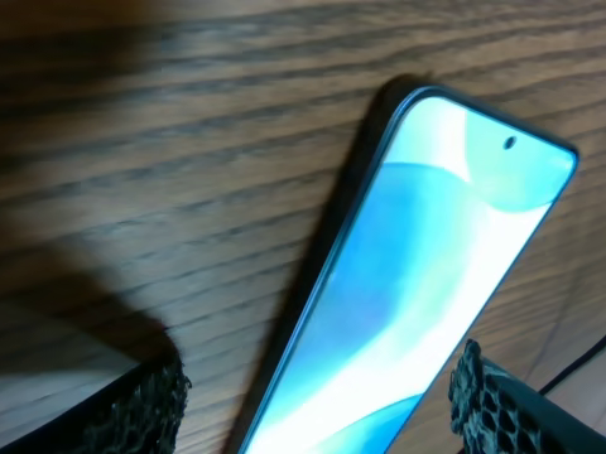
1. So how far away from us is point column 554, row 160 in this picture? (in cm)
Somewhere near 10.9 centimetres.
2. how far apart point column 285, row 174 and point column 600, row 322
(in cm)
It's about 26.4 centimetres.
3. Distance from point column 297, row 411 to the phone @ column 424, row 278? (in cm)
roughly 5.5 centimetres
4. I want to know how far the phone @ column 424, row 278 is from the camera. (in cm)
Its depth is about 11.2 centimetres.
